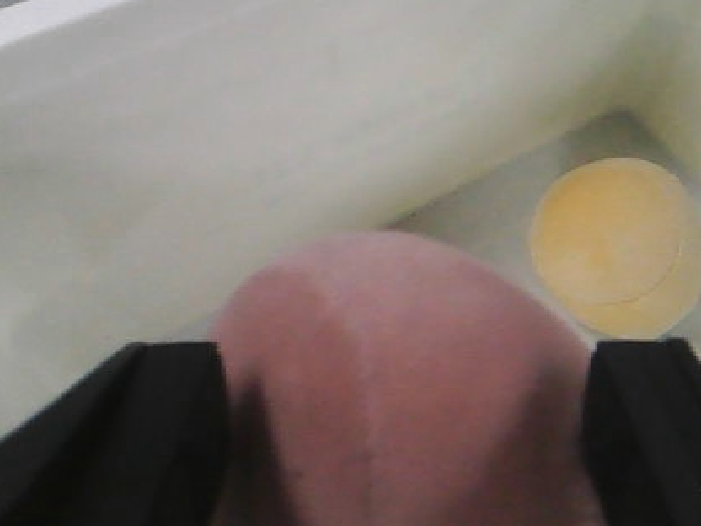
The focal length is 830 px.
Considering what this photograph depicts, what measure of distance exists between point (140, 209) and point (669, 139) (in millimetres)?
277

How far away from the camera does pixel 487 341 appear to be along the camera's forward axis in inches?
4.55

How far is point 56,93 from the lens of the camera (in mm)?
228

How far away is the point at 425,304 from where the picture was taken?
117 millimetres

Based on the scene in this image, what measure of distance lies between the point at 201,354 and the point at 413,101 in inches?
9.65

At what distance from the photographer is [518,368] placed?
0.115 meters

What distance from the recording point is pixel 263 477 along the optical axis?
0.383 feet

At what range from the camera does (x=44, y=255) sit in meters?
0.296

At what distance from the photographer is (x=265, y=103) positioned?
285 millimetres

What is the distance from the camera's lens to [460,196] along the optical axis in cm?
43.2

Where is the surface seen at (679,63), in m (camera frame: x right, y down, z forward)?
(0.158, -0.096, 0.386)

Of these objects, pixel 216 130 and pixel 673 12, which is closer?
pixel 216 130

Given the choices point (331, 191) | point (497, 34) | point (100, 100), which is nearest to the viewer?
point (100, 100)

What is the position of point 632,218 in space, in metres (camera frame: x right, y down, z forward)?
(0.124, -0.019, 0.359)

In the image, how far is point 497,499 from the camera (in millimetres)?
109

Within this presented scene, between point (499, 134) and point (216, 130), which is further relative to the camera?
point (499, 134)

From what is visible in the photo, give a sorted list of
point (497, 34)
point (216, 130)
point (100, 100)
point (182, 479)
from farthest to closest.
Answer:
1. point (497, 34)
2. point (216, 130)
3. point (100, 100)
4. point (182, 479)

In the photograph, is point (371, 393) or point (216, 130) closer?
point (371, 393)

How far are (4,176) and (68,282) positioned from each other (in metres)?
0.078

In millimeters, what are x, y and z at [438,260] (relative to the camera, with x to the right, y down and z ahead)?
(13, 0, 126)

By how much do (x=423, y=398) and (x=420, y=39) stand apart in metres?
0.214

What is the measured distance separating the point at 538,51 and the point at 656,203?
8.5cm

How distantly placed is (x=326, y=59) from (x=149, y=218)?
9.2 centimetres
